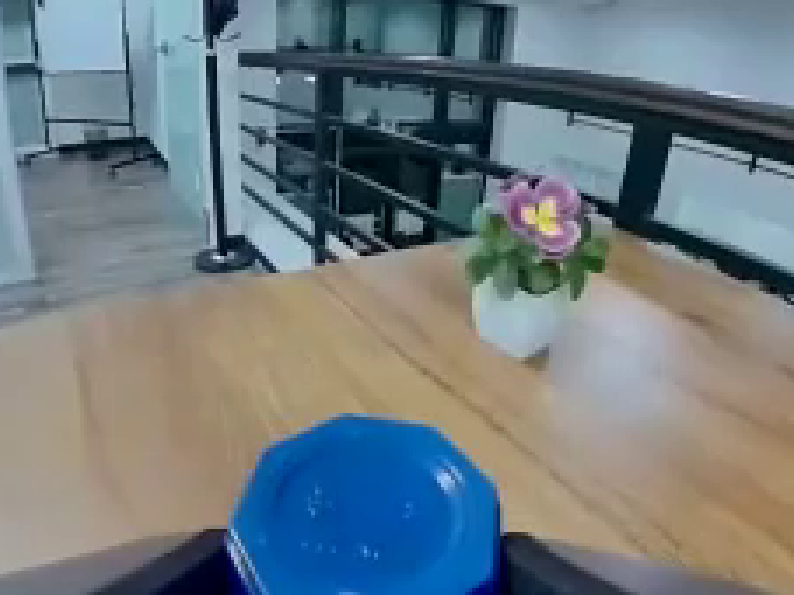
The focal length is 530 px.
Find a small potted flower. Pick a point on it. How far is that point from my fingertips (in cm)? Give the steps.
Where the fingertips would meet: at (339, 539), depth: about 10.7 cm
Small potted flower: at (533, 246), depth: about 37.1 cm
Ahead = object depth - fingertip depth = 37.1 - 10.7 = 26.4 cm
Right of the fingertips: about 12.2 cm
Down from the fingertips: about -8.4 cm
Straight-line distance = sqrt(ahead^2 + right^2 + down^2) = sqrt(26.4^2 + 12.2^2 + (-8.4)^2) = 30.3 cm
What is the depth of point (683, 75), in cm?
446.2
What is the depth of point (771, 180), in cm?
416.1
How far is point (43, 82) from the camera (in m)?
3.793
